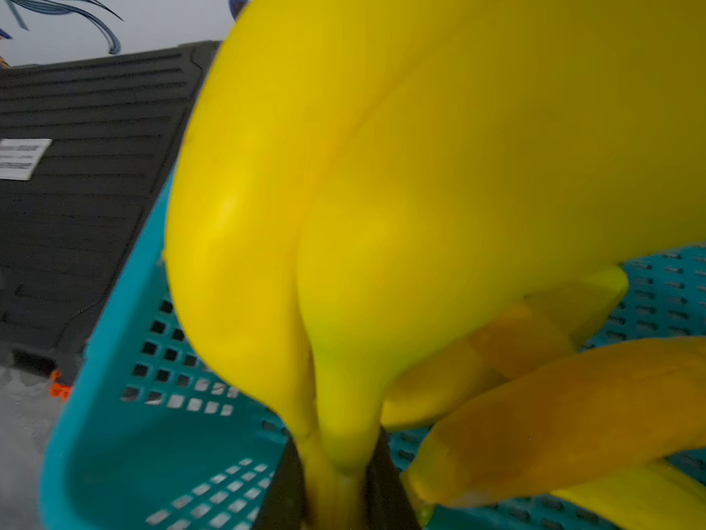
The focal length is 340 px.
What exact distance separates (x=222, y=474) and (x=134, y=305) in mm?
96

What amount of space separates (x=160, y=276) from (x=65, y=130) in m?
0.218

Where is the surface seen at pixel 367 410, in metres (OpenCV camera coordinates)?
(0.003, 0.027, 0.068)

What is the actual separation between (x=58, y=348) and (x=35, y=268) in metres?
0.067

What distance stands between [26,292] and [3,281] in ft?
0.088

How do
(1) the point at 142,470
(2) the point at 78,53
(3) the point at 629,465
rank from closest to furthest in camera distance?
(3) the point at 629,465
(1) the point at 142,470
(2) the point at 78,53

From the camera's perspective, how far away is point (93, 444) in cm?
15.4

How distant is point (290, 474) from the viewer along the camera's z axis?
0.233 feet

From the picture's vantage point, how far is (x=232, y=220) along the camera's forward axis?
0.049 m

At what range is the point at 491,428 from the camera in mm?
140

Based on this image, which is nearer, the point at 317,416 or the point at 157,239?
the point at 317,416

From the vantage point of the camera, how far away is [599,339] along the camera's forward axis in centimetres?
21.3

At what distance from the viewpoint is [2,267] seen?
0.784 feet

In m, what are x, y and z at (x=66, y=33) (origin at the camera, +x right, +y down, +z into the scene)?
(-0.295, -0.222, 0.334)

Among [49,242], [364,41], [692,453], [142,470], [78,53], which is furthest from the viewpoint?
[78,53]

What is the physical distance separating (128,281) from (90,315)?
2.65 inches

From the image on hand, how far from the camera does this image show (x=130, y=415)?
0.552 ft

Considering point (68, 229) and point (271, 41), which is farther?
point (68, 229)

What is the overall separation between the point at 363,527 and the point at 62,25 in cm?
47.7

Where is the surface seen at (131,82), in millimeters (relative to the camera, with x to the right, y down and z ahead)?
(-197, -151, 291)

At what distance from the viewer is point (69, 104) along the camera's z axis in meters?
0.300

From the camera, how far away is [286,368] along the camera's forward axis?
0.214 ft

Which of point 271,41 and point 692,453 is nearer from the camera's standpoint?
point 271,41
